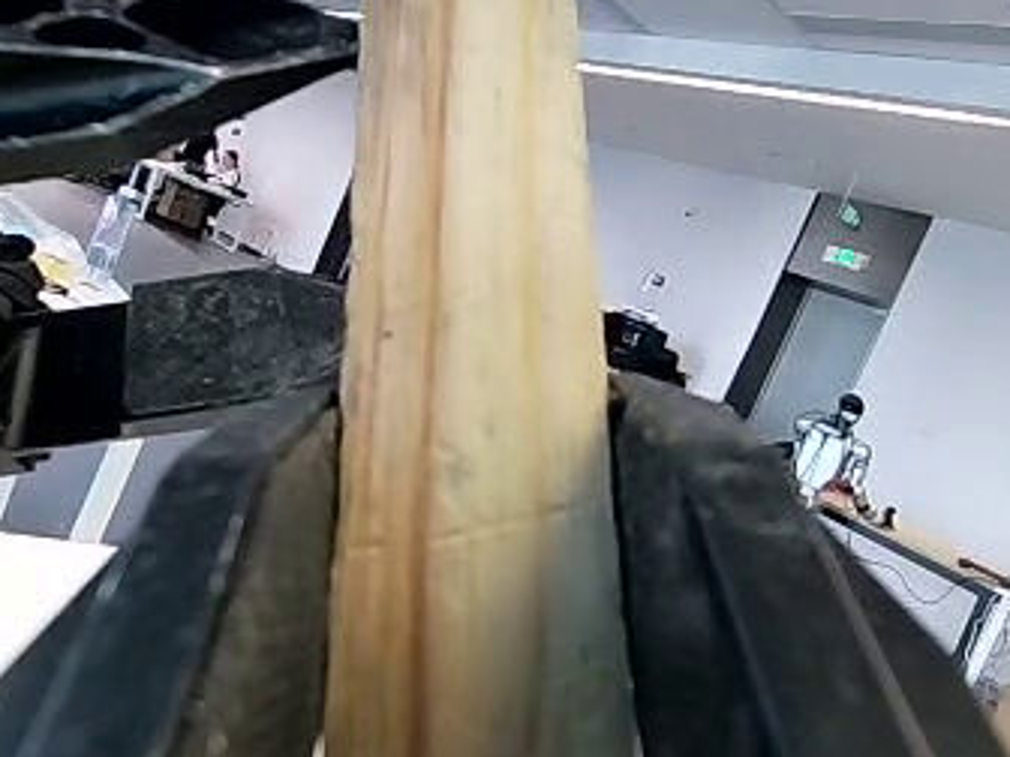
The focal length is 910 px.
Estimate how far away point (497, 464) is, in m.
0.083
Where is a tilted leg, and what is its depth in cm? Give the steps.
Pixel: (467, 172)
Edge pixels: (341, 389), (608, 389)
Span in pixels = 608 - 341 = 267 px
Actual span ≈ 2.6 cm
Depth = focal length * actual span / span in pixels = 910 * 2.6 / 267 = 8.9 cm
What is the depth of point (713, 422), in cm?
7.9
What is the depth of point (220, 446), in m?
0.076
